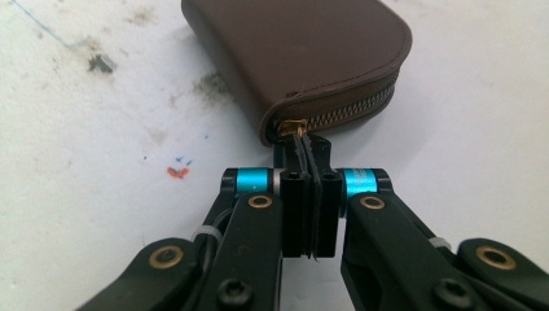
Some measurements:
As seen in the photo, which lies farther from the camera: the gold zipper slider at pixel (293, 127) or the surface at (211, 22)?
the surface at (211, 22)
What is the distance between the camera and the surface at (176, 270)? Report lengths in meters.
about 0.054 m
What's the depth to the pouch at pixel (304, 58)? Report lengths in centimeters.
about 11.8 cm
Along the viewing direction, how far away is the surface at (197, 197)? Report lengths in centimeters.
about 11.8 cm
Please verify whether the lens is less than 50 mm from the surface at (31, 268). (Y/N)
N
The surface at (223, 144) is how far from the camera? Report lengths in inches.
about 5.2 in
